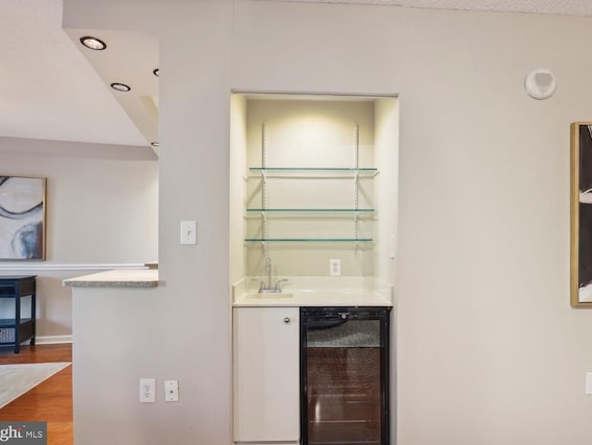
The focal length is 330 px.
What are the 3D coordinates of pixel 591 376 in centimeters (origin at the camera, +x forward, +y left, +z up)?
(170, -159, -83)

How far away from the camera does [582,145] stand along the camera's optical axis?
1.68 m

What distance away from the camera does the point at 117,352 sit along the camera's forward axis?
67.8 inches

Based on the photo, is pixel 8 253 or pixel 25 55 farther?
pixel 8 253

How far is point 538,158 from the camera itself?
1.72 m

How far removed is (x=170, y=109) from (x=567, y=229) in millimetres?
2214

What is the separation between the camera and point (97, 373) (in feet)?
5.65

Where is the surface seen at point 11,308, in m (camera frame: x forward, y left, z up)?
(3.96, 3.33, -1.01)

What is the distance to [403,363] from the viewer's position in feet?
5.59

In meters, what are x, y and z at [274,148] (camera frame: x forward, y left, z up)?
(2.27, 0.15, 0.51)

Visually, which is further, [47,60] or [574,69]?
[47,60]

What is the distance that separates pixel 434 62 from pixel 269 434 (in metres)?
2.18

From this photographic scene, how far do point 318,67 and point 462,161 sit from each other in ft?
3.00

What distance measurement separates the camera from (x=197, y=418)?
67.5 inches

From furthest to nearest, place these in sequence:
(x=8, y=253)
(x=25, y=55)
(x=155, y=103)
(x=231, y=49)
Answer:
(x=8, y=253), (x=155, y=103), (x=25, y=55), (x=231, y=49)

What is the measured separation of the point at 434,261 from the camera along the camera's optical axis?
172 cm

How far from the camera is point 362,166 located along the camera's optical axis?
224 cm

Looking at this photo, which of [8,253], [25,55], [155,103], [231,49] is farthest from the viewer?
[8,253]

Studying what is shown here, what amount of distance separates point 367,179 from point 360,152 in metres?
0.20

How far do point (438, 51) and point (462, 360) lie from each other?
1.66 m

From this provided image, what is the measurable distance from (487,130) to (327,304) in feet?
4.21

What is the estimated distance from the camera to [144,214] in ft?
13.8

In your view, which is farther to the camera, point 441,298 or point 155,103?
point 155,103
